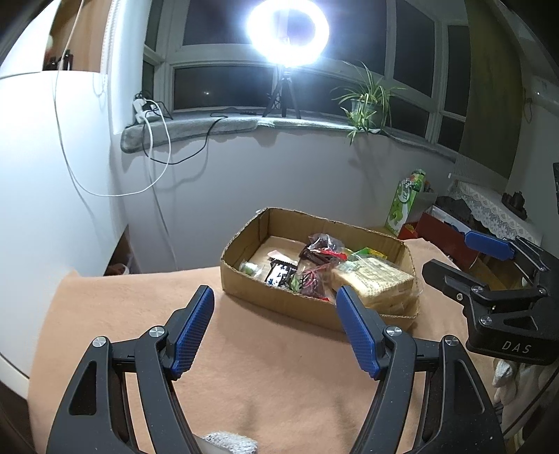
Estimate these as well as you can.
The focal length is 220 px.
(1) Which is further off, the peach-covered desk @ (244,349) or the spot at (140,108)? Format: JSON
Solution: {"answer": "spot at (140,108)"}
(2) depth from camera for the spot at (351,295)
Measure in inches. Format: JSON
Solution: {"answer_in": 4.0}
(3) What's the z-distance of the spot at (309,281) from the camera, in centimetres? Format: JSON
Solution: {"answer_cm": 26.0}
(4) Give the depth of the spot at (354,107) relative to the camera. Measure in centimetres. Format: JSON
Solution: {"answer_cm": 70.4}
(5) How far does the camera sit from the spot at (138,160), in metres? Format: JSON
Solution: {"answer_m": 0.534}
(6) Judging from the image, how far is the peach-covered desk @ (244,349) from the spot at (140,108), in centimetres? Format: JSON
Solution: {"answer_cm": 82.7}
